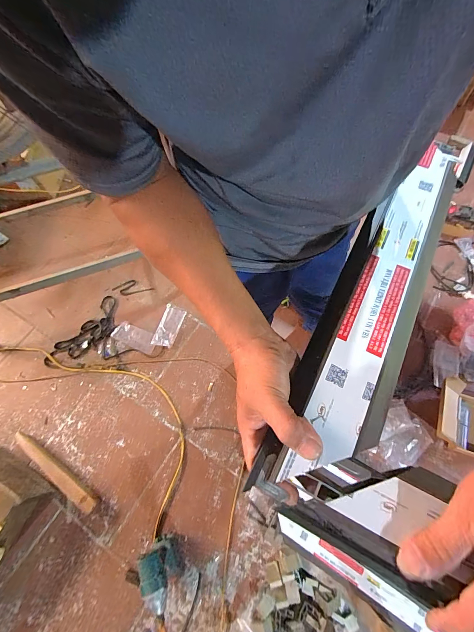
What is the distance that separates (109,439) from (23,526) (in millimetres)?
345

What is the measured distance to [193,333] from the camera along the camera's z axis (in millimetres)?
1265

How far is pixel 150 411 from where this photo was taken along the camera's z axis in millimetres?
1138

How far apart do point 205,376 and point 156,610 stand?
663mm

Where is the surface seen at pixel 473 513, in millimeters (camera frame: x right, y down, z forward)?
(163, 136, 209)

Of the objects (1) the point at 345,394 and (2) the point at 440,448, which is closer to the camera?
(1) the point at 345,394

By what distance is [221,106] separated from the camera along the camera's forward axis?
20.3 centimetres

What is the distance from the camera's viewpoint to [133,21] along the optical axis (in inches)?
6.10

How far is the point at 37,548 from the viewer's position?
37.94 inches

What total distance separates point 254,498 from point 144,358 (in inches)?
25.69

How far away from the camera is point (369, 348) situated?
0.307 metres

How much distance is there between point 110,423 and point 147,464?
210mm

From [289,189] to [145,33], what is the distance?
0.163m

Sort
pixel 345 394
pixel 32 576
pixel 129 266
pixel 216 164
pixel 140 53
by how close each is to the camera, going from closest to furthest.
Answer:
pixel 140 53
pixel 216 164
pixel 345 394
pixel 32 576
pixel 129 266

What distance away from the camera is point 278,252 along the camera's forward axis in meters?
0.459

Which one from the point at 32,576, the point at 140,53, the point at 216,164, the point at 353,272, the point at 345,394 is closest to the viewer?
the point at 140,53

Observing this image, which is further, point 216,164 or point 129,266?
point 129,266

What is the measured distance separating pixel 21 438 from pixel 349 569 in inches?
45.10

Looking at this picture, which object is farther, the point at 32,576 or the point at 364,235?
the point at 32,576

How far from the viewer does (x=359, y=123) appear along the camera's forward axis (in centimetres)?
22.7

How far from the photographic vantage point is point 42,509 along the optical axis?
1016 millimetres

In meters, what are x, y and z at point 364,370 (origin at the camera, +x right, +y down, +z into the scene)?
(0.124, 0.053, 0.296)

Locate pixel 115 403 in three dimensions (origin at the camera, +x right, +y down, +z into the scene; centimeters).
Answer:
(-46.5, 33.6, 116.0)
